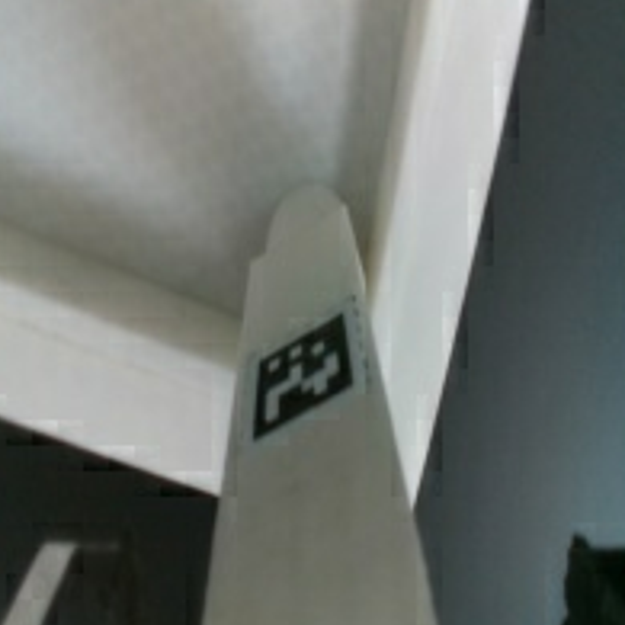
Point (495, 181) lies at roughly 18.3cm from the camera.
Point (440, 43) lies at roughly 14.4cm from the camera.
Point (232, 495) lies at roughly 8.3cm from the camera.
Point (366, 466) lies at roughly 7.5cm from the camera.
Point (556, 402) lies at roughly 20.2cm from the camera.
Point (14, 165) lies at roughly 17.3cm from the camera.
